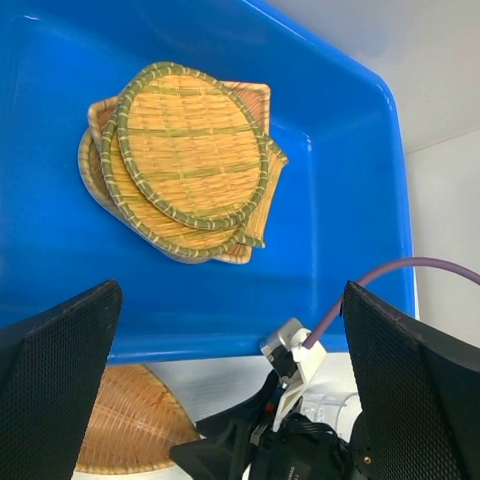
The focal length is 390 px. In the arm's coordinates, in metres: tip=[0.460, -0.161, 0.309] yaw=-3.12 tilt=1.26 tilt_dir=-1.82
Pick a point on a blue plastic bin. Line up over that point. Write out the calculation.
Blue plastic bin: at (19, 240)
Spot straight below the gripper: (44, 325)
Error right in the image ≈ -0.033 m
Error up in the image ≈ 0.076 m
Image right, in the arm's axes = (cos(yaw), sin(yaw)) = (cos(-3.12), sin(-3.12)) = (-1.000, -0.022)
Image up, in the arm's axes = (-sin(yaw), cos(yaw)) = (0.022, -1.000)
Move = error right × image right + error up × image up = -0.033 × (-1.000, -0.022) + 0.076 × (0.022, -1.000) = (0.035, -0.075) m
Goal = tip + move = (0.460, -0.161) + (0.035, -0.075) = (0.495, -0.236) m
Length of the move = √(0.035² + (-0.075)²) = 0.083 m
Already lined up (within 0.02 m)? 0.083 ≥ 0.02, so no
